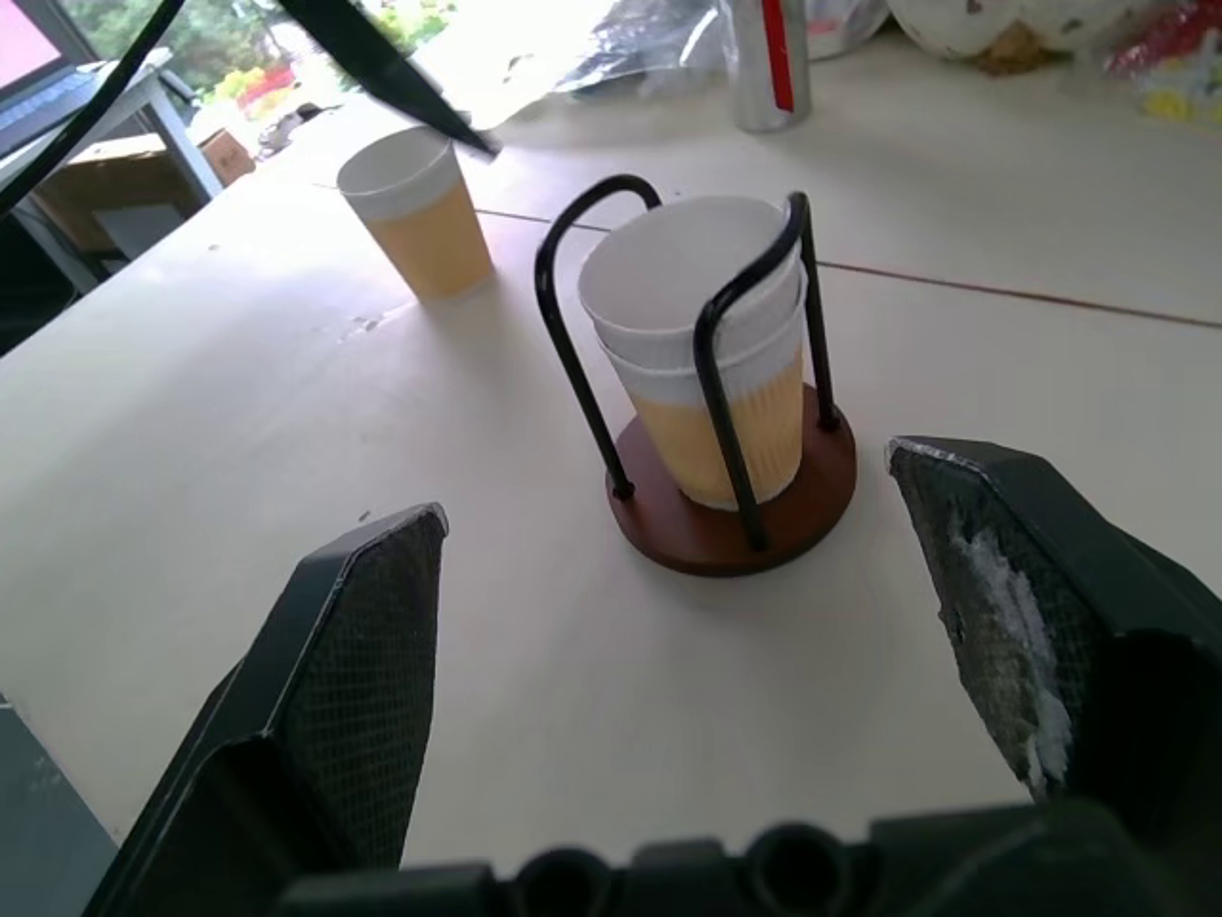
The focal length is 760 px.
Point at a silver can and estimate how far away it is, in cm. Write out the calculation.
Location: (766, 58)
Opposite edges: (730, 68), (810, 60)
Size in the image = √((810 - 730)² + (68 - 60)²) = 80 px
Actual size ≈ 5.0 cm
Depth = focal length × actual size / size in the image = 760 × 5.0 / 80 = 47.5 cm
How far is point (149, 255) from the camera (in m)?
0.678
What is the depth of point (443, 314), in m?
0.452
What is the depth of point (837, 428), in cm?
30.0
